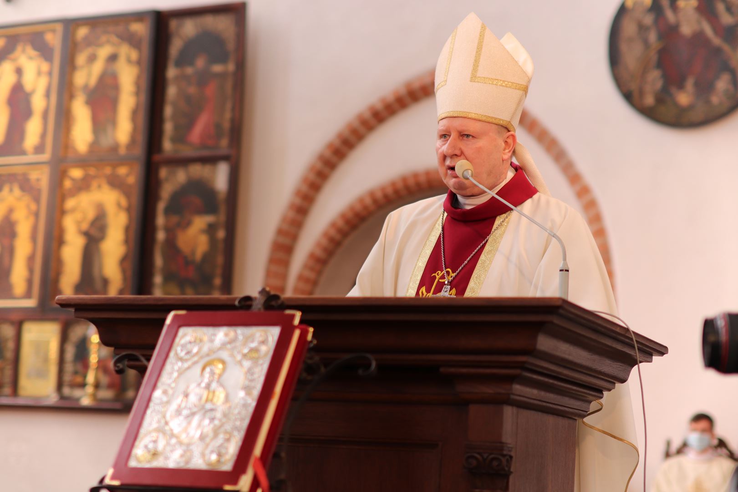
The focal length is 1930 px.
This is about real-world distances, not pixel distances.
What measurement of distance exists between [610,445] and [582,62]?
9.04 m

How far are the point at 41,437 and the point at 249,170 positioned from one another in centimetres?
269

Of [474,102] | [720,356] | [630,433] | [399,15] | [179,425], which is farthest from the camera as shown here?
[399,15]

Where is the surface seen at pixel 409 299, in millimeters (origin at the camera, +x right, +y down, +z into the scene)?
(63, 84, 2998)

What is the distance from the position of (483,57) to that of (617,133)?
7073mm

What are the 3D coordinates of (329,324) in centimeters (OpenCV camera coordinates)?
(-6, 13, 315)

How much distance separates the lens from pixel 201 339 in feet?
9.30

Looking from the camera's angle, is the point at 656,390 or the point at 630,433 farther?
the point at 656,390

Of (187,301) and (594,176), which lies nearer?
(187,301)

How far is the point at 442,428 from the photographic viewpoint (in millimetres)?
3172

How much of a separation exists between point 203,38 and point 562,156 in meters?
3.50

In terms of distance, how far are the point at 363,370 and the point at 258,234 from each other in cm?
1180

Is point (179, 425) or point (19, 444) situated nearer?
point (179, 425)

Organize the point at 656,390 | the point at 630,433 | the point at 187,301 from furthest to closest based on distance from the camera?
the point at 656,390, the point at 630,433, the point at 187,301

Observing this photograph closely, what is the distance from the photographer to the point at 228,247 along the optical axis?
1461 centimetres

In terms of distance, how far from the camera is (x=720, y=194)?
39.9 feet

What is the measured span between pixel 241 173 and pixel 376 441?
1203 centimetres

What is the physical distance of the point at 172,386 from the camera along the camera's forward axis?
2.76 metres

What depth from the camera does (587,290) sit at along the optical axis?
460 cm

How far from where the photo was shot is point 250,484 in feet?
8.11

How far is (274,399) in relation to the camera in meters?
2.58

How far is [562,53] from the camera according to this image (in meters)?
13.3

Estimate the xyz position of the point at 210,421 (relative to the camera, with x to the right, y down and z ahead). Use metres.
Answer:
(-0.21, 0.24, 2.62)
